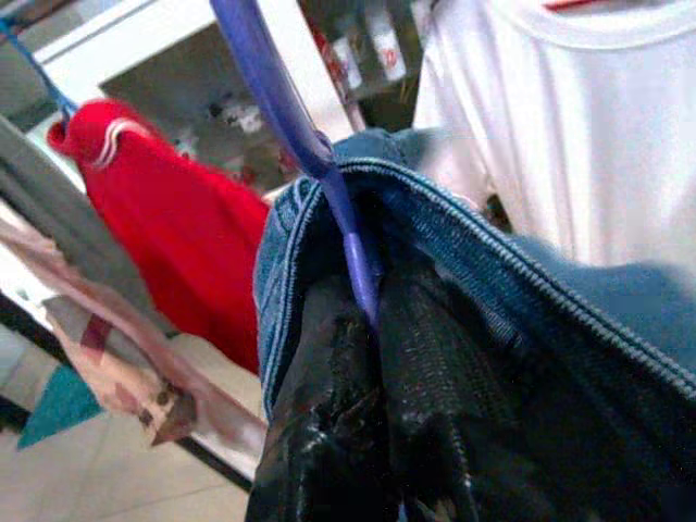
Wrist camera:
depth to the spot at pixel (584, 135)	39 cm.
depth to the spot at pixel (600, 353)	7 cm.
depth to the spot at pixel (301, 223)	9 cm.
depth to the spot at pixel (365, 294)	8 cm.
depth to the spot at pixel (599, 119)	38 cm.
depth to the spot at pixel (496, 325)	9 cm.
